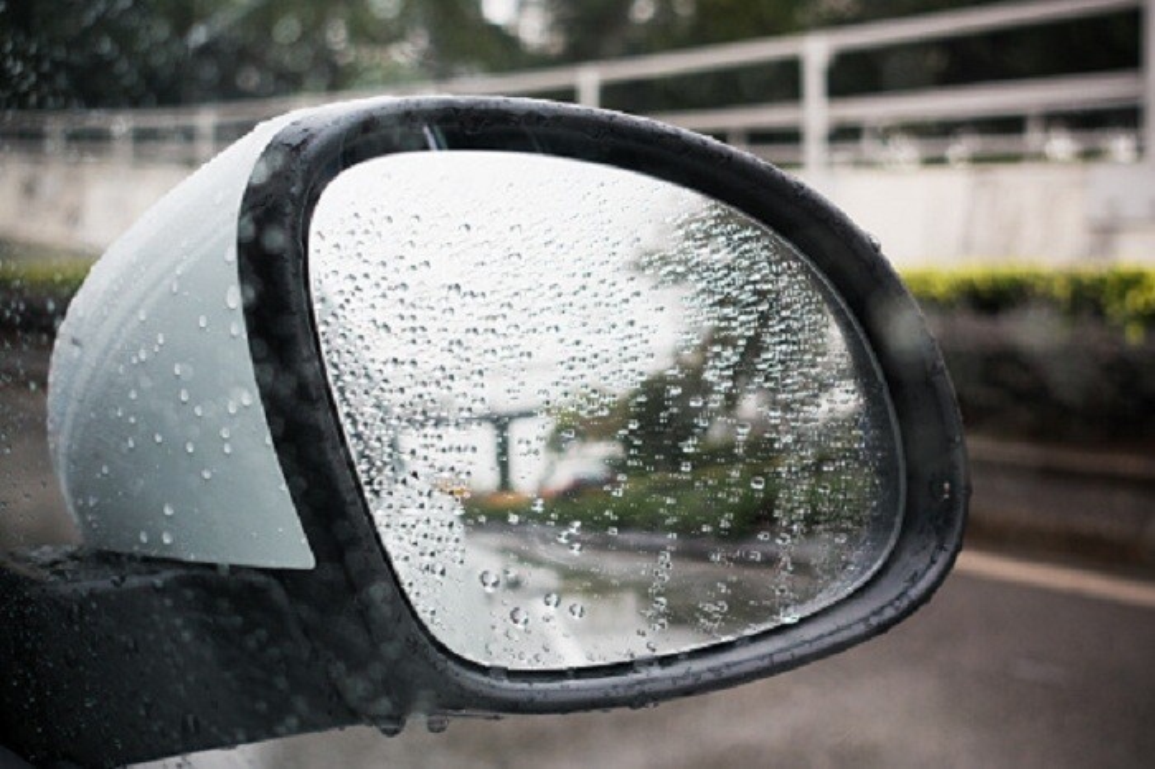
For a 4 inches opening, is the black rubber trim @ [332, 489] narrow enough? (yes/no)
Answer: No
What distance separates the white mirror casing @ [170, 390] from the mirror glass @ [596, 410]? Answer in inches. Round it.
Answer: Roughly 5 inches
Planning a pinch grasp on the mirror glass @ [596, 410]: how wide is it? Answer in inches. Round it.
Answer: Roughly 7 inches
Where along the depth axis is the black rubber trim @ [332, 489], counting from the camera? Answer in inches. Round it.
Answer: Roughly 23 inches
